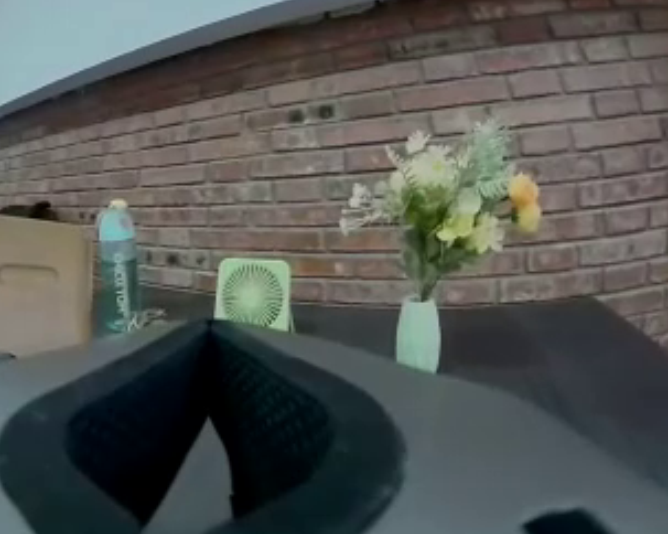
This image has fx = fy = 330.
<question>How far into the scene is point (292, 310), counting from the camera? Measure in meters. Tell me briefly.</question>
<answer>From where the picture was taken, point (292, 310) is about 0.775 meters away.</answer>
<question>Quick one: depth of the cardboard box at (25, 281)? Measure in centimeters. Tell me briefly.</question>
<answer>The camera is separated from the cardboard box at (25, 281) by 14.1 centimeters.</answer>
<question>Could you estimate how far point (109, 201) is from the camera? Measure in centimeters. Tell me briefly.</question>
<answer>In this image, the depth of point (109, 201) is roughly 87.3 centimeters.</answer>
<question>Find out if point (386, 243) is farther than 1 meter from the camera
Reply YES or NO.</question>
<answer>NO</answer>
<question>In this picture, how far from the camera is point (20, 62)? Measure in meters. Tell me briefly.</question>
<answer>Point (20, 62) has a depth from the camera of 0.674 meters.</answer>
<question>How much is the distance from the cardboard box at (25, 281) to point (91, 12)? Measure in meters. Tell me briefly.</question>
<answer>A straight line from the cardboard box at (25, 281) to point (91, 12) would be 1.002 meters long.</answer>
